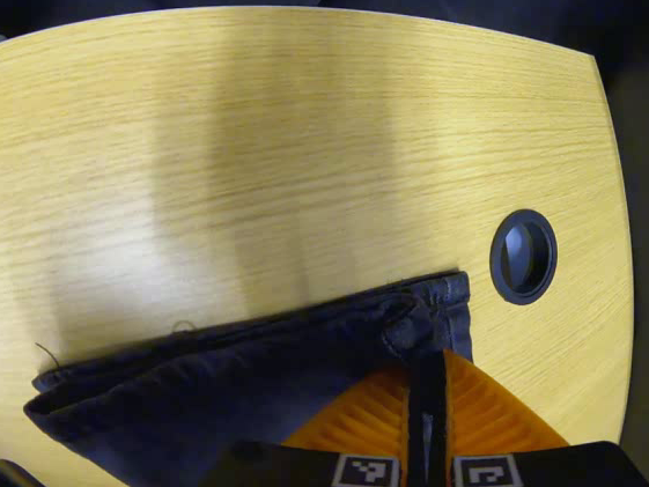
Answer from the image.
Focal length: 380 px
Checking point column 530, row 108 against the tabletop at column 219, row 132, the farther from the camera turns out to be point column 530, row 108.
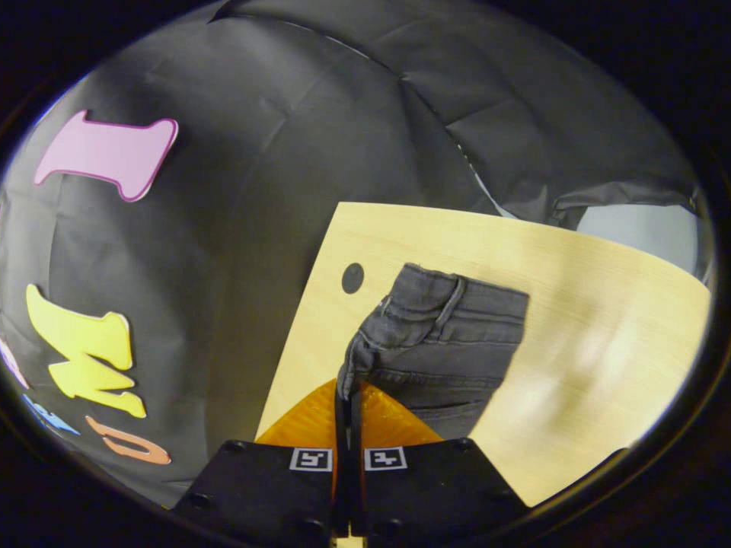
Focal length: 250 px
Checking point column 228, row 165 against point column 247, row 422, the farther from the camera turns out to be point column 247, row 422.
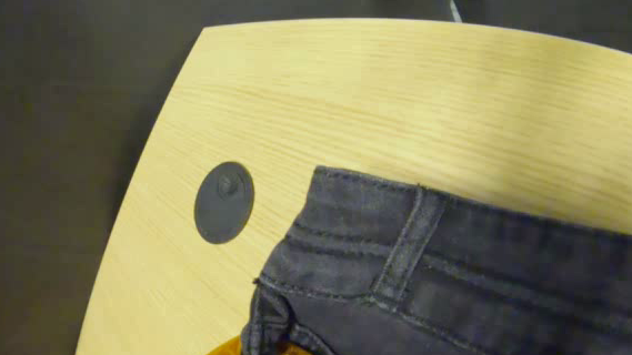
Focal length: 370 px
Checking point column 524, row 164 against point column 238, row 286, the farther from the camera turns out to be point column 238, row 286.
